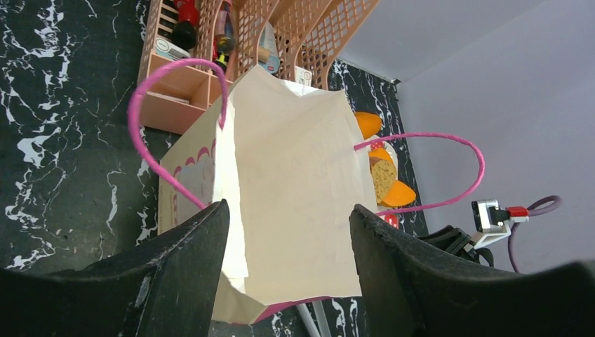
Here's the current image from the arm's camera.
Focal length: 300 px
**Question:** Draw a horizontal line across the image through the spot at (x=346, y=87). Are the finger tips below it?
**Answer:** yes

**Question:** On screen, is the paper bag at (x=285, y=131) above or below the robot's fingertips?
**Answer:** above

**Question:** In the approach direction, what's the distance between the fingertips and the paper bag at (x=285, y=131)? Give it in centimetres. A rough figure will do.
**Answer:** around 15 cm

